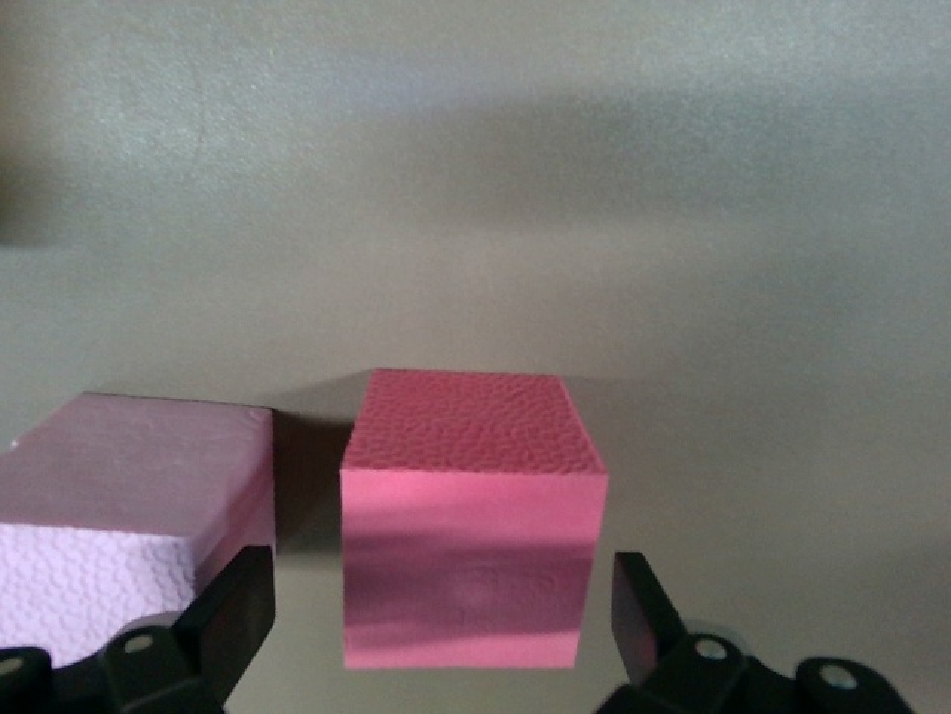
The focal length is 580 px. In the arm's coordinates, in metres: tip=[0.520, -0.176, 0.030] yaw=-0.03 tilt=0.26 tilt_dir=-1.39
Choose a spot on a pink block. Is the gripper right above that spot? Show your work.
Pink block: at (134, 505)
Spot straight below the gripper: (444, 581)
Offset right in the picture: about -0.071 m
Offset up in the picture: about 0.039 m
Picture right, in the arm's axes = (cos(yaw), sin(yaw)) = (cos(-0.03), sin(-0.03)) = (1.000, -0.030)
Picture up, in the arm's axes = (-sin(yaw), cos(yaw)) = (0.030, 1.000)
Move = offset right * picture right + offset up * picture up = -0.071 * (1.000, -0.030) + 0.039 * (0.030, 1.000) = (-0.070, 0.041) m
Target = tip + move = (0.520, -0.176) + (-0.070, 0.041) = (0.450, -0.135) m
Length of the move = sqrt((-0.070)^2 + 0.041^2) = 0.081 m
Lined up (within 0.02 m)? 0.081 >= 0.02, so no
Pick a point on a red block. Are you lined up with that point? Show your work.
Red block: at (474, 551)
Spot straight below the gripper: (444, 581)
Offset right in the picture: about 0.008 m
Offset up in the picture: about 0.028 m
Picture right, in the arm's axes = (cos(yaw), sin(yaw)) = (cos(-0.03), sin(-0.03)) = (1.000, -0.030)
Picture up, in the arm's axes = (-sin(yaw), cos(yaw)) = (0.030, 1.000)
Move = offset right * picture right + offset up * picture up = 0.008 * (1.000, -0.030) + 0.028 * (0.030, 1.000) = (0.009, 0.028) m
Target = tip + move = (0.520, -0.176) + (0.009, 0.028) = (0.529, -0.148) m
Length of the move = sqrt(0.009^2 + 0.028^2) = 0.029 m
Lined up (within 0.02 m)? 0.029 >= 0.02, so no
